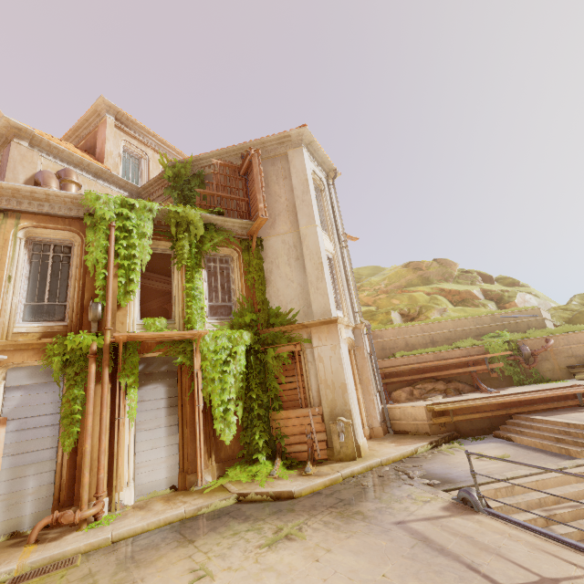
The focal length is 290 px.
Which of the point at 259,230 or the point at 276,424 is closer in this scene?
the point at 276,424

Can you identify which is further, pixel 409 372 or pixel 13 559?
pixel 409 372

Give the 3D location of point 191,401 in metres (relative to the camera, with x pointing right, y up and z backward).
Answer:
(-3.19, -3.48, -9.25)

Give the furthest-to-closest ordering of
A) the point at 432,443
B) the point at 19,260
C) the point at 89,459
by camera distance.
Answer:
the point at 432,443 → the point at 19,260 → the point at 89,459

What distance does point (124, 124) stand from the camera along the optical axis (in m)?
15.3

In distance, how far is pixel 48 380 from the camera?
7.89m

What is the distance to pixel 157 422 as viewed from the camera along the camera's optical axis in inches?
349

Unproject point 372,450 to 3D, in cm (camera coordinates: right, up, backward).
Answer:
(272, -534, -984)

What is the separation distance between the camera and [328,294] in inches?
431

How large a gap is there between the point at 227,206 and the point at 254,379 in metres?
7.01

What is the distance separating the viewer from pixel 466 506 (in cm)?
566

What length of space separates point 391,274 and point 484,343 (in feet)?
51.1

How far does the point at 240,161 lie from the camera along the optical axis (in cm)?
1327

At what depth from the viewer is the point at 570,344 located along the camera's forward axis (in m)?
13.1

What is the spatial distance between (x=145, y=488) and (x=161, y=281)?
896cm

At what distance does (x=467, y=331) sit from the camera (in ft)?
50.3

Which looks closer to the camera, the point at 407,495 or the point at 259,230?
the point at 407,495

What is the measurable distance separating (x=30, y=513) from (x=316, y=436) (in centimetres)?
758

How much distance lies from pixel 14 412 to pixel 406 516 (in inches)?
376

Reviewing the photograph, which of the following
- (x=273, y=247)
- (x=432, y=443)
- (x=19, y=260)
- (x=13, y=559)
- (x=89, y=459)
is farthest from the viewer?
(x=273, y=247)

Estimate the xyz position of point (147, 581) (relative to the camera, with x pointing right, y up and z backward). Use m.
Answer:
(-2.34, -4.70, -4.73)

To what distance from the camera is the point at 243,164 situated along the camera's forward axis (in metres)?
12.6

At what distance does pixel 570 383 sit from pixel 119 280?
1694 cm
